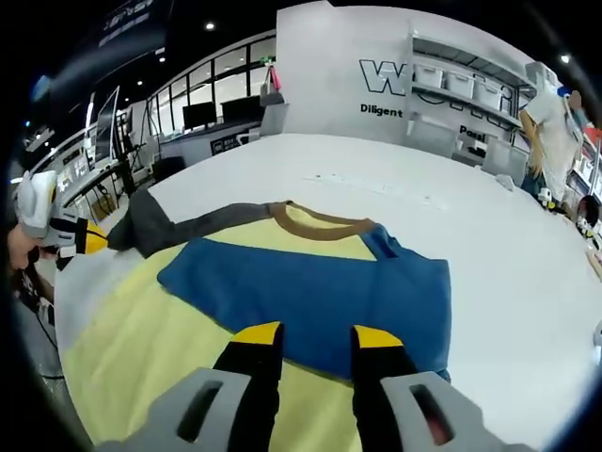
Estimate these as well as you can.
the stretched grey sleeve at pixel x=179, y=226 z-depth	257 mm.
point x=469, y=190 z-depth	400 mm.
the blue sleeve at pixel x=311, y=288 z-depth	176 mm.
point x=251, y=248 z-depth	221 mm.
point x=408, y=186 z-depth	379 mm.
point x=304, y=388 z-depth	106 mm.
